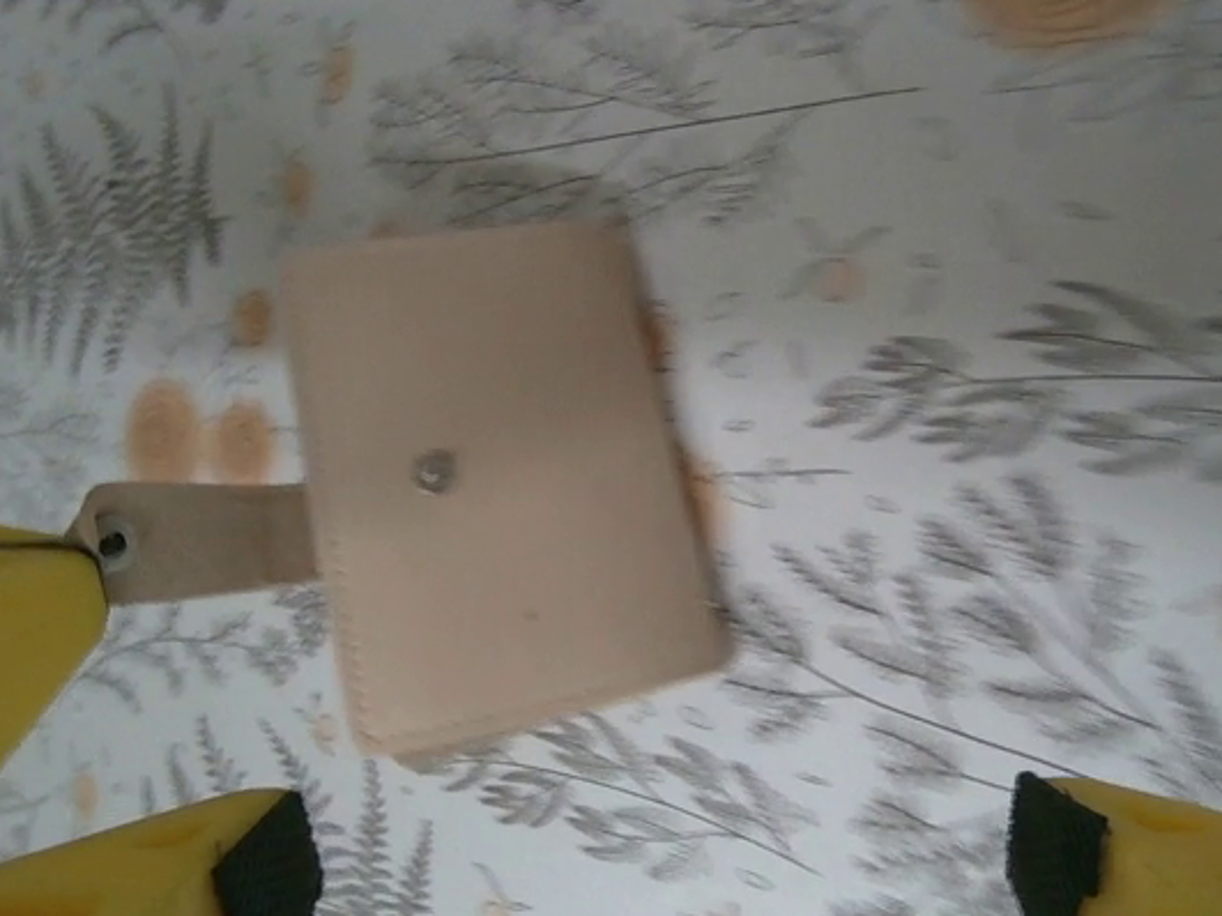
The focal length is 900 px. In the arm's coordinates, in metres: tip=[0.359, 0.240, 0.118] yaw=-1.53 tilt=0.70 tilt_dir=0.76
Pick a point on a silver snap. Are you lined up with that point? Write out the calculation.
Silver snap: at (433, 472)
Spot straight below the gripper: (903, 685)
Error right in the image ~ -0.079 m
Error up in the image ~ 0.044 m
Image right, in the arm's axes = (cos(yaw), sin(yaw)) = (cos(-1.53), sin(-1.53)) = (0.041, -0.999)
Image up, in the arm's axes = (-sin(yaw), cos(yaw)) = (0.999, 0.041)
Move = error right * image right + error up * image up = -0.079 * (0.041, -0.999) + 0.044 * (0.999, 0.041) = (0.041, 0.081) m
New position = tip + move = (0.359, 0.240) + (0.041, 0.081) = (0.400, 0.321) m
Length of the move = sqrt(0.041**2 + 0.081**2) = 0.091 m
Lined up (within 0.02 m)? 0.091 >= 0.02, so no
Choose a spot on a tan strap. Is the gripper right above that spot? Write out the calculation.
Tan strap: at (169, 542)
Spot straight below the gripper: (903, 685)
Error right in the image ~ -0.104 m
Error up in the image ~ 0.031 m
Image right, in the arm's axes = (cos(yaw), sin(yaw)) = (cos(-1.53), sin(-1.53)) = (0.041, -0.999)
Image up, in the arm's axes = (-sin(yaw), cos(yaw)) = (0.999, 0.041)
Move = error right * image right + error up * image up = -0.104 * (0.041, -0.999) + 0.031 * (0.999, 0.041) = (0.027, 0.105) m
New position = tip + move = (0.359, 0.240) + (0.027, 0.105) = (0.386, 0.345) m
Length of the move = sqrt(0.027**2 + 0.105**2) = 0.108 m
Lined up (within 0.02 m)? 0.108 >= 0.02, so no
